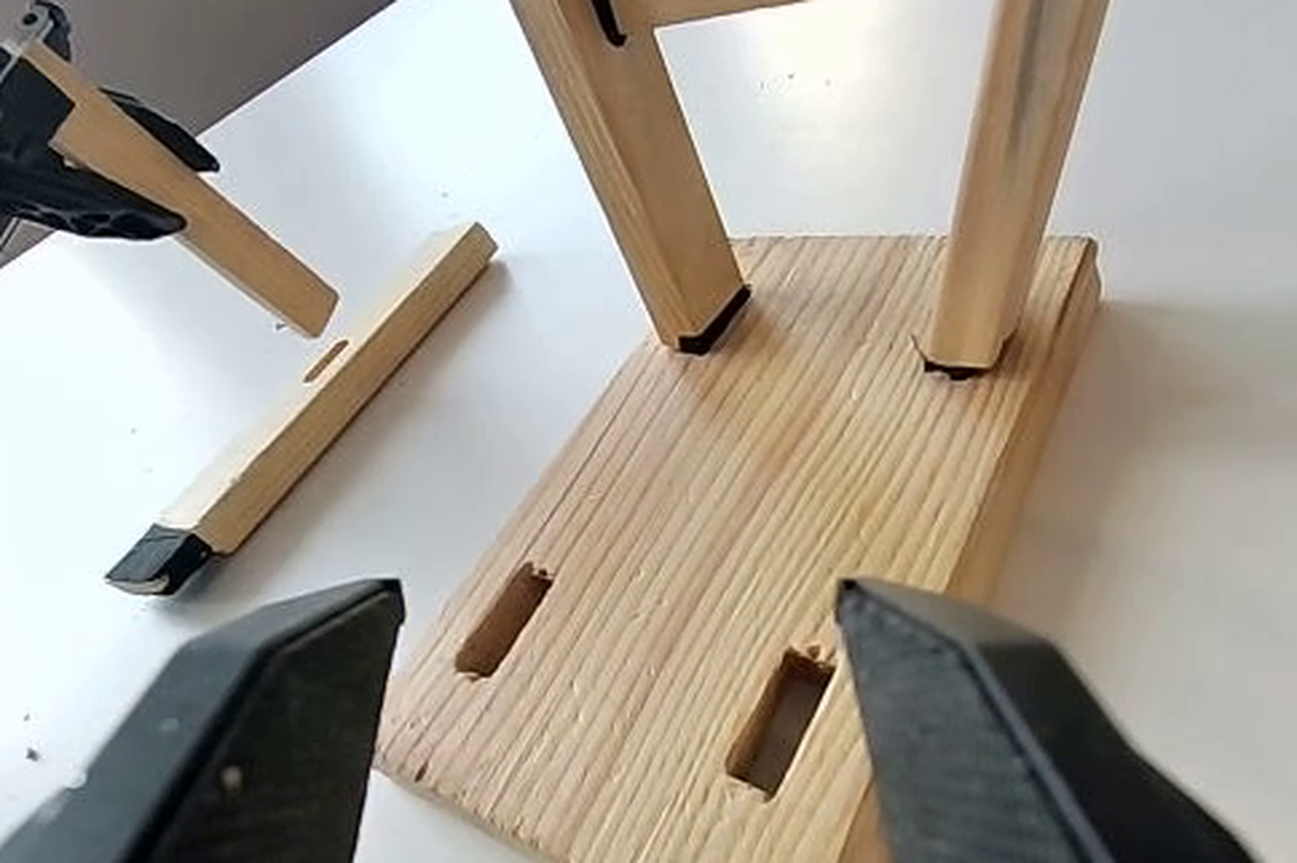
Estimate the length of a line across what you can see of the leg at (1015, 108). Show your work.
True size ≈ 2.0 cm
Edges: (979, 101), (1073, 121)
Size in the image = √((1073 − 979)² + (121 − 101)²) = 96 px
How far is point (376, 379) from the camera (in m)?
0.363
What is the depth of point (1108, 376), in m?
0.234
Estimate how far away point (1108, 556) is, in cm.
20.0
